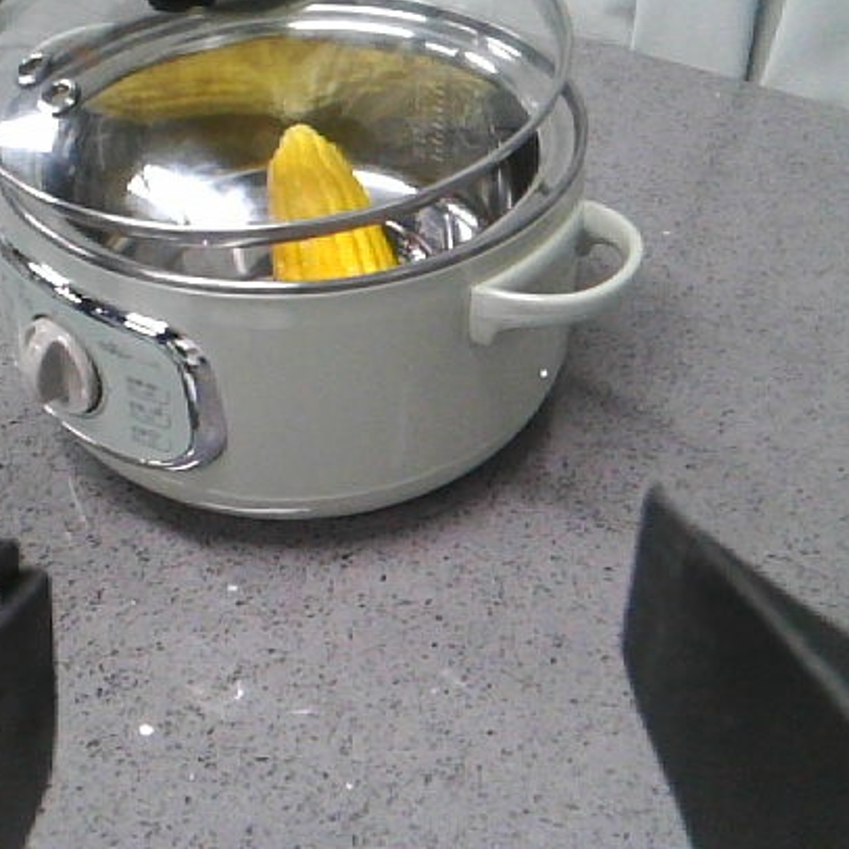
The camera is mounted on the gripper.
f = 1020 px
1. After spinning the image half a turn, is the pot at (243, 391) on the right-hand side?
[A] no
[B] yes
B
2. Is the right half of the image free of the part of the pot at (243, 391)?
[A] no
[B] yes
B
